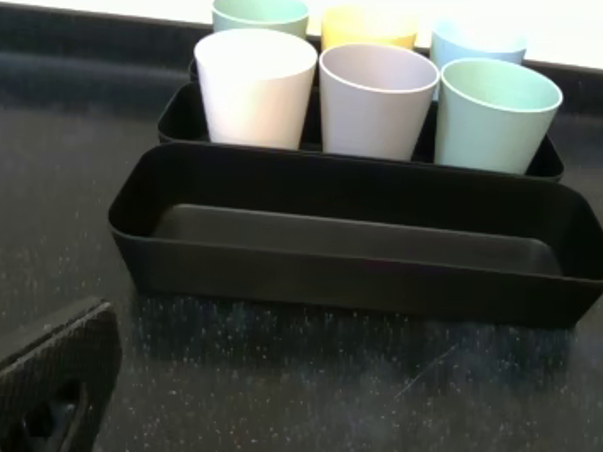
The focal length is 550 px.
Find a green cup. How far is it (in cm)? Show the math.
Position in the image: (490, 113)
Edge pixels: (439, 108), (549, 122)
Size in the image = √((549 − 439)² + (122 − 108)²) = 111 px
Real size ≈ 6.6 cm
Distance = focal length × real size / size in the image = 550 × 6.6 / 111 = 32.7 cm
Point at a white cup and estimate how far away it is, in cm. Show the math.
Position in the image: (255, 62)
Edge pixels: (202, 82), (308, 91)
Size in the image = √((308 − 202)² + (91 − 82)²) = 106 px
Real size ≈ 6.5 cm
Distance = focal length × real size / size in the image = 550 × 6.5 / 106 = 33.7 cm
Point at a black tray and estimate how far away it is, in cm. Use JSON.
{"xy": [248, 223], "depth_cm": 33.7}
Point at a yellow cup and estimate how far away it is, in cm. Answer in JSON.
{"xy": [381, 19], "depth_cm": 43.4}
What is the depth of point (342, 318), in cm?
28.9
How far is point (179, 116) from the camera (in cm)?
37.9
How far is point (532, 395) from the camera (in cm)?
26.1
